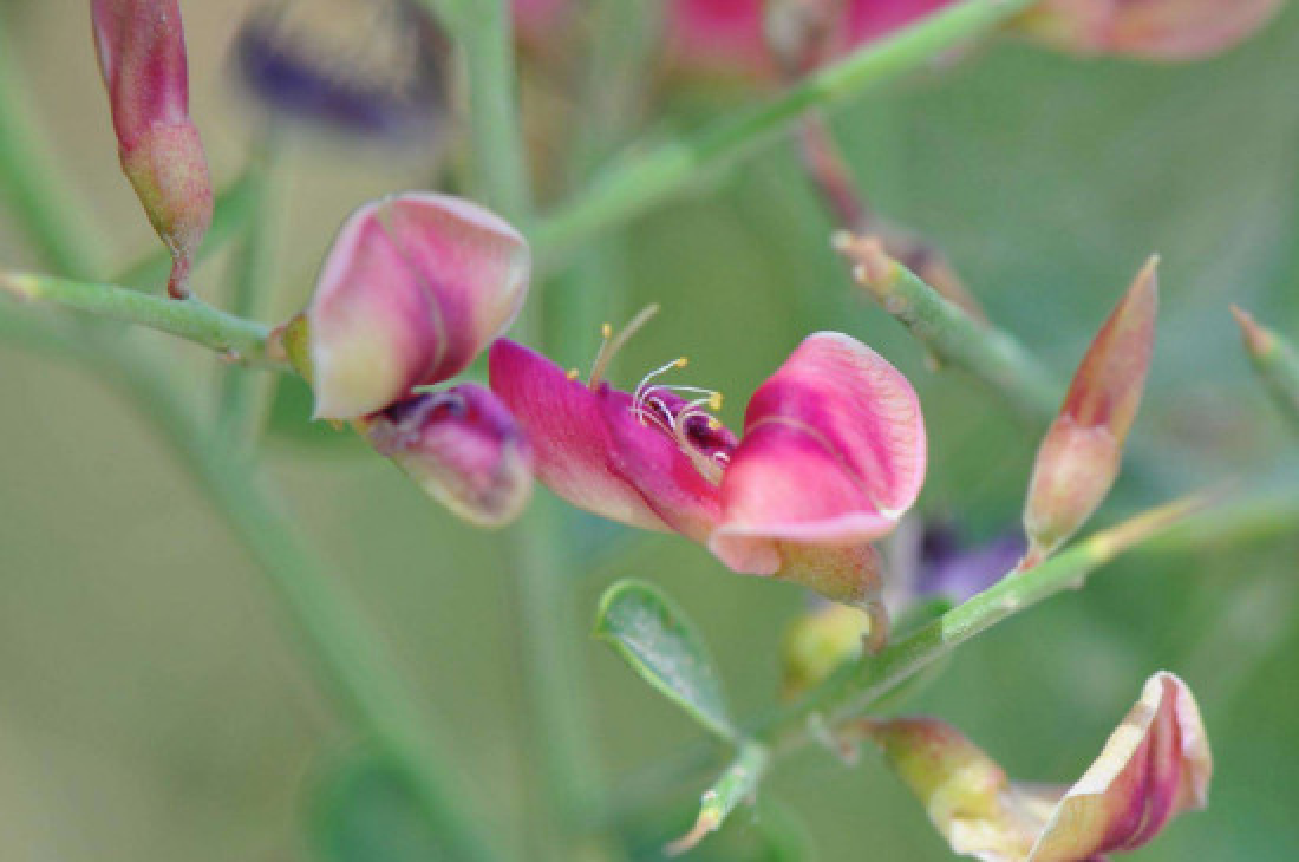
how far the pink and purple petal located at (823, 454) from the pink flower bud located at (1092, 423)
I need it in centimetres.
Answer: 1.1
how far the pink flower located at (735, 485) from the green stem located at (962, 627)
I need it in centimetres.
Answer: 0.9
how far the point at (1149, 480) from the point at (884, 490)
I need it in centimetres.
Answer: 4.3
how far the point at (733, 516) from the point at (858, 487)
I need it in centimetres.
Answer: 0.4
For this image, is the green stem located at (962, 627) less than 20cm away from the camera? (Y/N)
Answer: Y
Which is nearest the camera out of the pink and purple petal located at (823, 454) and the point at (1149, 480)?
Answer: pink and purple petal located at (823, 454)
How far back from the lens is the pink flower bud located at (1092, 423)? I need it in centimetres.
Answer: 9.6
